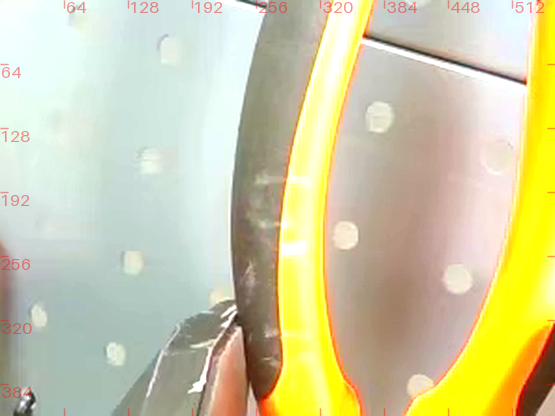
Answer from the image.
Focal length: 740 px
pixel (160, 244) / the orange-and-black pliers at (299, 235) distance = 3.0 inches
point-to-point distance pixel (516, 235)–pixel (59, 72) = 4.9 inches
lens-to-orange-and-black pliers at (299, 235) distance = 4.5 inches
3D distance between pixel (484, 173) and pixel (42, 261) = 4.7 inches
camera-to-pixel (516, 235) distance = 4.5 inches
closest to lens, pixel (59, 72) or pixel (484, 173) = pixel (484, 173)
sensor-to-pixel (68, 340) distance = 7.9 inches
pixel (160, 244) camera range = 7.2 inches
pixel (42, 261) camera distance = 8.0 inches
